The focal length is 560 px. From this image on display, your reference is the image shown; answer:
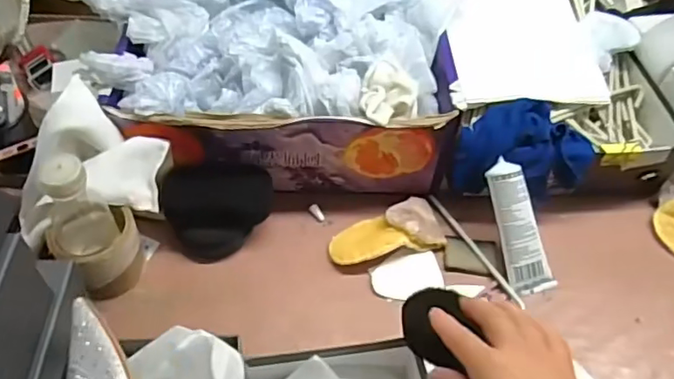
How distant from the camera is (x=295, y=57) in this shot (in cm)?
62.4

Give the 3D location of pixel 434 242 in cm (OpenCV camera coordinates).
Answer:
(10.9, 6.0, 65.9)

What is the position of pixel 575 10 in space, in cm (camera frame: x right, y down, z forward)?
(33.9, -25.8, 82.7)

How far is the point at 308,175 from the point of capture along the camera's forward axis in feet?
2.240

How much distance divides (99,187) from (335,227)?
27.6 centimetres

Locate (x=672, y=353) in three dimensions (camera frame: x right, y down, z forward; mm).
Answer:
(338, 165, 615)

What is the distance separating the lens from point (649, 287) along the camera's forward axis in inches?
25.94

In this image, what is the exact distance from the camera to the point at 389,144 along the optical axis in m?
0.644

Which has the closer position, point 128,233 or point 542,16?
point 128,233

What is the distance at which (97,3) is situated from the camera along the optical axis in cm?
65.9

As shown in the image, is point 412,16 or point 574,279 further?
point 412,16

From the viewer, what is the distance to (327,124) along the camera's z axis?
0.610 meters

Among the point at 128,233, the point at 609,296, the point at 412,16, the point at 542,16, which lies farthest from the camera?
the point at 542,16

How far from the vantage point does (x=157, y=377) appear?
471 millimetres

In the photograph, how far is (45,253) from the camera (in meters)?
0.579

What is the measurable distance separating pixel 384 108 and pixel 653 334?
365 mm

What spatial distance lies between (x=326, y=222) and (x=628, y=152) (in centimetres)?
34.6

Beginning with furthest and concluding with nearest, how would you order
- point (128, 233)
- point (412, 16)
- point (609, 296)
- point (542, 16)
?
point (542, 16), point (412, 16), point (609, 296), point (128, 233)

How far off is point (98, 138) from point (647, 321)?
612 millimetres

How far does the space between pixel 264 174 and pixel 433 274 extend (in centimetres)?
22.2

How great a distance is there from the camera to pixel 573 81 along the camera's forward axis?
0.749 m

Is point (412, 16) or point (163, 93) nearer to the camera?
point (163, 93)

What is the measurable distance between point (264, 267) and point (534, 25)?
52.0 cm
